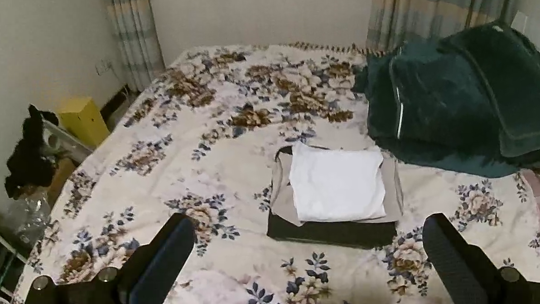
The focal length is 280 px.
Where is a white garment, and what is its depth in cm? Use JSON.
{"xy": [336, 185], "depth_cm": 59.9}
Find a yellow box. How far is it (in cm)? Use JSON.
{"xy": [79, 115], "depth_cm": 120.8}
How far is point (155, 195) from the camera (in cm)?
73.1
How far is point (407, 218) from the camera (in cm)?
72.6
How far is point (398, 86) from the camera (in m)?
0.930
